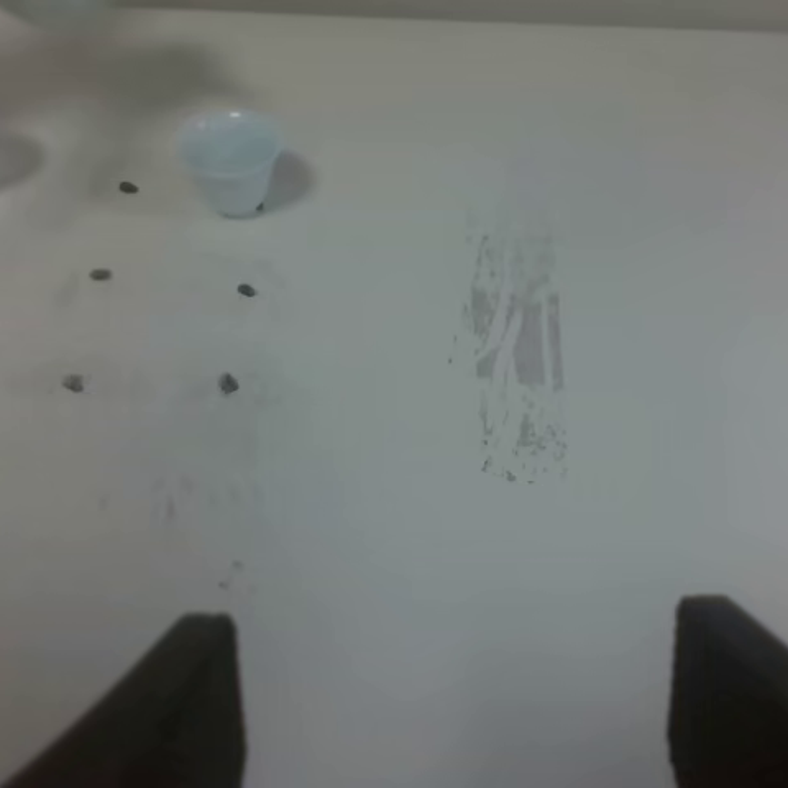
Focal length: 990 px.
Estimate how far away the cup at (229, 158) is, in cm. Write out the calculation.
Real span ≈ 5.8 cm
Opposite edges: (229, 110), (229, 215)
Span in the image = 215 - 110 = 105 px
Distance from the camera = focal length × real span / span in the image = 990 × 5.8 / 105 = 54.7 cm
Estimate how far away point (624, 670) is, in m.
0.39
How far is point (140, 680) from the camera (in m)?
0.10
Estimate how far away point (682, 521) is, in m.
0.43
